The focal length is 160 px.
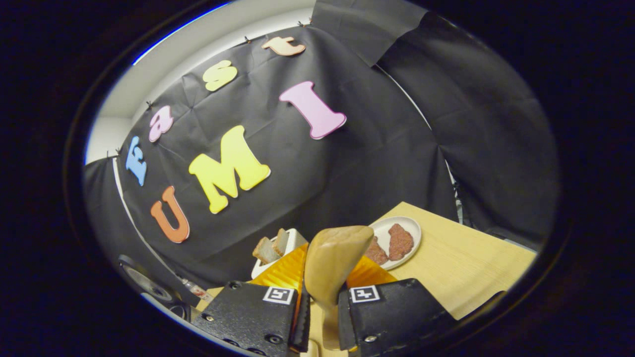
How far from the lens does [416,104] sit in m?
0.56

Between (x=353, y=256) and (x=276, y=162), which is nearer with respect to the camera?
(x=353, y=256)

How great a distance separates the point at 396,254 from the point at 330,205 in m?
0.35

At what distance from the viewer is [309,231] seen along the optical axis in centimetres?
61.5

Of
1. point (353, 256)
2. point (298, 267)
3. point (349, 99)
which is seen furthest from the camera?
point (349, 99)

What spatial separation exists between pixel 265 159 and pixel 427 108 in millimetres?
764

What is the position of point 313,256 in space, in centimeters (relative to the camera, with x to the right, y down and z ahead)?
(-0.3, 4.4, 7.5)

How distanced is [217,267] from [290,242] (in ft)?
1.96

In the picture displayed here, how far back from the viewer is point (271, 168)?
24.11 inches

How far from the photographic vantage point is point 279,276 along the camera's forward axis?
85mm

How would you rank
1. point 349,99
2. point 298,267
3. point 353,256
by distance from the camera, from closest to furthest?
point 353,256
point 298,267
point 349,99

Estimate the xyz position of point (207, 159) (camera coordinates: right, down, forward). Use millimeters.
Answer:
(-514, -117, 602)

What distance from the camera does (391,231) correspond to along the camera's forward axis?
0.39 m

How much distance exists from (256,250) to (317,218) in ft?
1.05

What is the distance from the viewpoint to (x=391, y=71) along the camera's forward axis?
1.743 feet

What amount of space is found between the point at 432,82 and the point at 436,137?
0.992 ft

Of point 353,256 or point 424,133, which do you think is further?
point 424,133

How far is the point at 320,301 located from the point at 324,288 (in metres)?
0.02

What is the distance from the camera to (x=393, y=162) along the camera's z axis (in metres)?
0.62

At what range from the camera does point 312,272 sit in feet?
0.24

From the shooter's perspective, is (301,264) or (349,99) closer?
(301,264)

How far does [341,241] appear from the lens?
0.238 ft

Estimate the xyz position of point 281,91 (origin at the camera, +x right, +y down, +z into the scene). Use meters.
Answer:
(-0.168, -0.458, 0.595)
